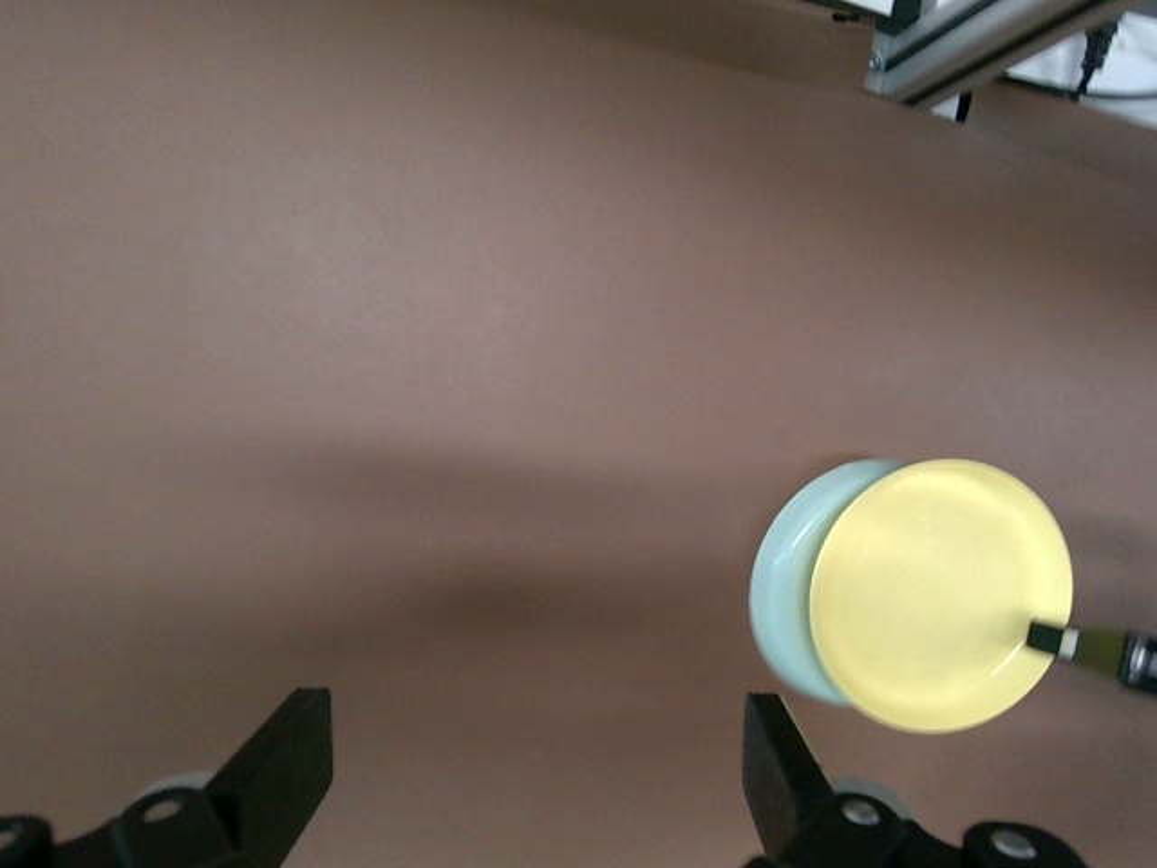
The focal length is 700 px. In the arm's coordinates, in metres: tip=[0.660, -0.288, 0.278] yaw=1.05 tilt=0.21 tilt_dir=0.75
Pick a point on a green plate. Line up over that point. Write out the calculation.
Green plate: at (787, 586)
Going straight down, the gripper lands at: (475, 476)
Gap right in the picture ≈ 0.193 m
Gap up in the picture ≈ -0.077 m
Picture right, in the arm's axes = (cos(yaw), sin(yaw)) = (cos(1.05), sin(1.05)) = (0.498, 0.867)
Picture up, in the arm's axes = (-sin(yaw), cos(yaw)) = (-0.867, 0.498)
Move = gap right × picture right + gap up × picture up = 0.193 × (0.498, 0.867) + (-0.077) × (-0.867, 0.498) = (0.163, 0.129) m
Goal = tip + move = (0.660, -0.288) + (0.163, 0.129) = (0.823, -0.159) m
Distance to move = √(0.163² + 0.129²) = 0.208 m
Lined up before moving (within 0.02 m)? 0.208 ≥ 0.02, so no
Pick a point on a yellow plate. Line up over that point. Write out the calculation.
Yellow plate: at (939, 594)
Going straight down, the gripper lands at: (475, 476)
Gap right in the picture ≈ 0.287 m
Gap up in the picture ≈ -0.082 m
Picture right, in the arm's axes = (cos(yaw), sin(yaw)) = (cos(1.05), sin(1.05)) = (0.498, 0.867)
Picture up, in the arm's axes = (-sin(yaw), cos(yaw)) = (-0.867, 0.498)
Move = gap right × picture right + gap up × picture up = 0.287 × (0.498, 0.867) + (-0.082) × (-0.867, 0.498) = (0.214, 0.208) m
Goal = tip + move = (0.660, -0.288) + (0.214, 0.208) = (0.874, -0.080) m
Distance to move = √(0.214² + 0.208²) = 0.298 m
Lined up before moving (within 0.02 m)? 0.298 ≥ 0.02, so no
